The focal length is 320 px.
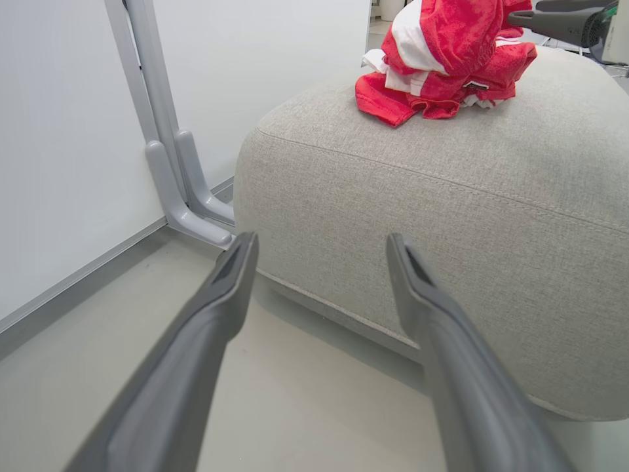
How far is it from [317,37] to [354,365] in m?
0.845

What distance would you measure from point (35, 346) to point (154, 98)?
443 mm

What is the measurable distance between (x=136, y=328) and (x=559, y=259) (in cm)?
56.9

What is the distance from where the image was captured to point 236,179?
43.6 centimetres

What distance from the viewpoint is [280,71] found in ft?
2.601

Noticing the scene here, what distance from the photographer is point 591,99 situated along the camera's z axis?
42.1 cm

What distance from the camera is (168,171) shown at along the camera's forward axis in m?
0.597

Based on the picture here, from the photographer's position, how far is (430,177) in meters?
0.309

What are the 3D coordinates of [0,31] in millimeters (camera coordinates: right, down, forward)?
(-358, -234, 338)

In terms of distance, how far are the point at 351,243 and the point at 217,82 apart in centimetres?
48.5

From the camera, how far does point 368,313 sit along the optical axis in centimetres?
40.3

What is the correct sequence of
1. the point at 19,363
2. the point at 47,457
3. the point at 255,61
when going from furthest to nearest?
the point at 255,61 → the point at 19,363 → the point at 47,457

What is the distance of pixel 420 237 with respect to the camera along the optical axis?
0.314 meters

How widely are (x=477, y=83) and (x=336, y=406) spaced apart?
43.1 centimetres

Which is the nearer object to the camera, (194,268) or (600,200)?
(600,200)

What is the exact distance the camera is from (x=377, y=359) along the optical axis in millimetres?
488

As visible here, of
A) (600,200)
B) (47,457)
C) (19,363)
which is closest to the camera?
(600,200)

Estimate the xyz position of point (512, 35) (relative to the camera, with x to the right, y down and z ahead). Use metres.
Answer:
(0.207, -0.211, 0.325)

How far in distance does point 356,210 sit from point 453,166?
0.102m

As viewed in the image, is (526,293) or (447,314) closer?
(447,314)

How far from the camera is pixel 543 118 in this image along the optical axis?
0.353 m

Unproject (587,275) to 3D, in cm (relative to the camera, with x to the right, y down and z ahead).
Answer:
(22.6, 3.2, 26.2)

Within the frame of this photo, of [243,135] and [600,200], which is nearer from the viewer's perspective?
[600,200]
